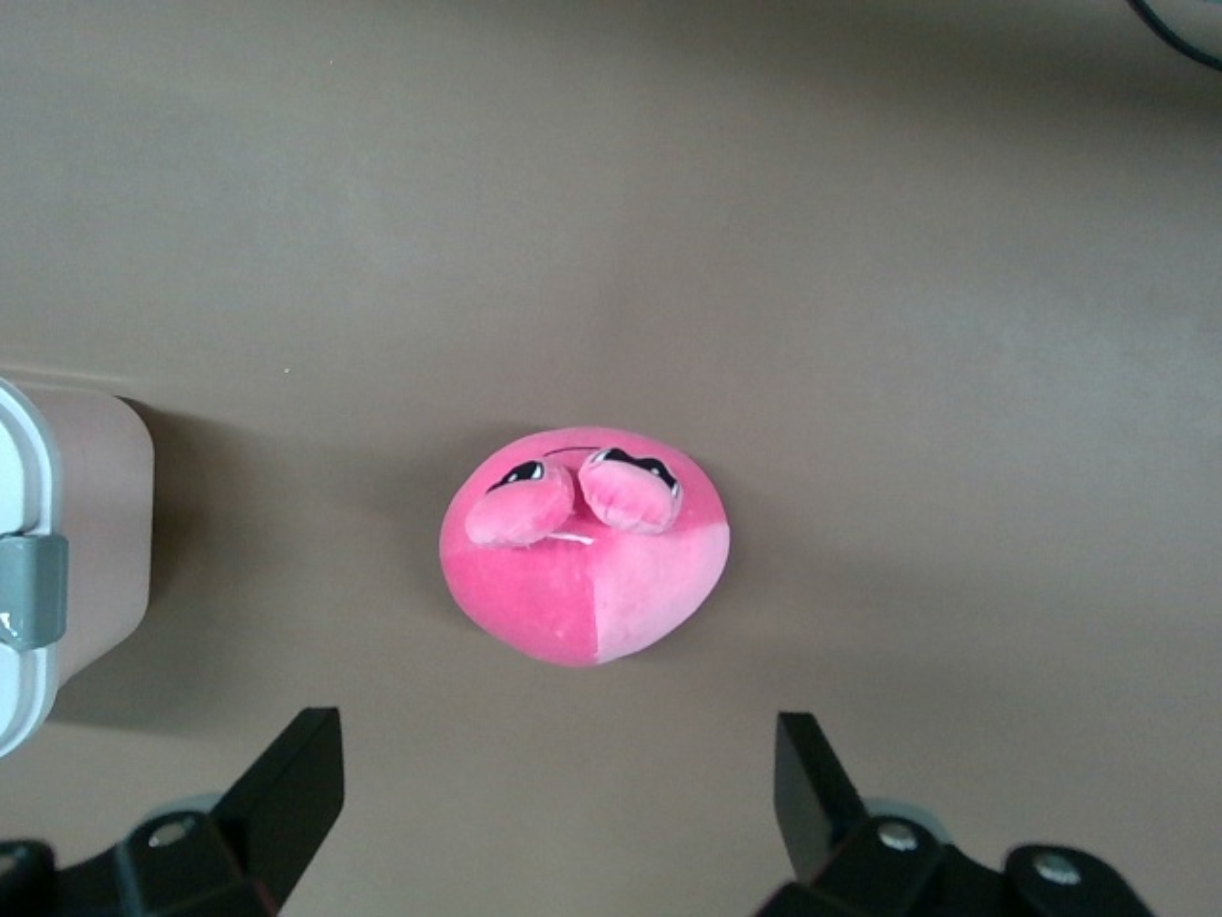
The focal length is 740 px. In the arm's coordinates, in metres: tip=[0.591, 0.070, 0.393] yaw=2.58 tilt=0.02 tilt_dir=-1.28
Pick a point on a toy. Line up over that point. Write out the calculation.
Toy: pixel (587, 545)
Spot straight below the gripper: (598, 523)
Error right in the picture ≈ -0.006 m
Error up in the picture ≈ -0.012 m
Picture right, in the arm's axes = (cos(yaw), sin(yaw)) = (cos(2.58), sin(2.58)) = (-0.846, 0.533)
Picture up, in the arm's axes = (-sin(yaw), cos(yaw)) = (-0.533, -0.846)
Move = error right * picture right + error up * picture up = -0.006 * (-0.846, 0.533) + (-0.012) * (-0.533, -0.846) = (0.011, 0.007) m
Goal = tip + move = (0.591, 0.070) + (0.011, 0.007) = (0.602, 0.077) m
Distance to move = sqrt(0.011^2 + 0.007^2) = 0.013 m
Already lined up (within 0.02 m)? 0.013 < 0.02, so yes
